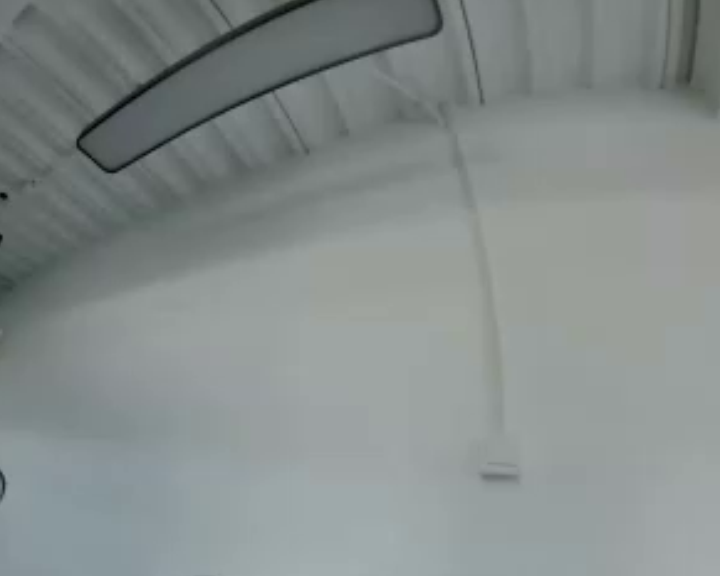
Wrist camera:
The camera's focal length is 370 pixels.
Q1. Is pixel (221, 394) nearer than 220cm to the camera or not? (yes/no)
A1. yes

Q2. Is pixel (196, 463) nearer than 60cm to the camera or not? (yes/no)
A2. no

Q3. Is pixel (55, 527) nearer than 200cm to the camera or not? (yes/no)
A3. yes

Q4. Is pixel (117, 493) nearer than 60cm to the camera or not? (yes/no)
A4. no

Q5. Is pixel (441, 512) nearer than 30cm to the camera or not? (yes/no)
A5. no

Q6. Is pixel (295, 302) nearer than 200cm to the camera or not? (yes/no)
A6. yes

